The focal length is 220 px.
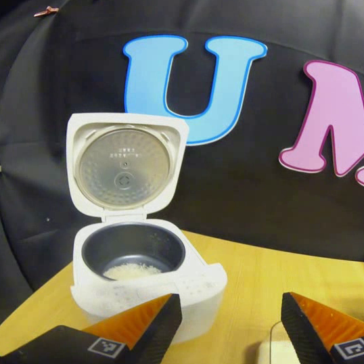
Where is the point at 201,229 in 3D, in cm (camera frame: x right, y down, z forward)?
(5.7, 16.7, 65.4)

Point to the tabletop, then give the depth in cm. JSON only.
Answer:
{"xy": [261, 270], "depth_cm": 54.1}

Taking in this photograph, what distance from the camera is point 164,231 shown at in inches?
18.56

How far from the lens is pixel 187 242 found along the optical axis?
43.9 cm

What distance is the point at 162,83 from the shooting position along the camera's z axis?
1.506 feet

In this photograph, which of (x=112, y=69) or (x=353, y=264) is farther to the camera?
(x=353, y=264)

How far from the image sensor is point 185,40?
1.303ft

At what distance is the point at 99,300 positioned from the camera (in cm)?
22.0

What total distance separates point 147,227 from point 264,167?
31.7 centimetres

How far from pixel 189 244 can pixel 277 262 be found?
13.44 inches

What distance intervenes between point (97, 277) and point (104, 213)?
191mm

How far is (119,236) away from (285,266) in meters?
0.485

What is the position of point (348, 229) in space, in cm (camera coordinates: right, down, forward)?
(48.8, 15.3, 48.9)

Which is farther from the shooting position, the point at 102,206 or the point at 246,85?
the point at 102,206

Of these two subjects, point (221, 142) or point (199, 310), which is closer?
point (199, 310)

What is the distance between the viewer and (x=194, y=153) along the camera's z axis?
52.3 centimetres

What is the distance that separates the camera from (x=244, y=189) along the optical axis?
53.5 centimetres

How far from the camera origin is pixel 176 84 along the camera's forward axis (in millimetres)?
454
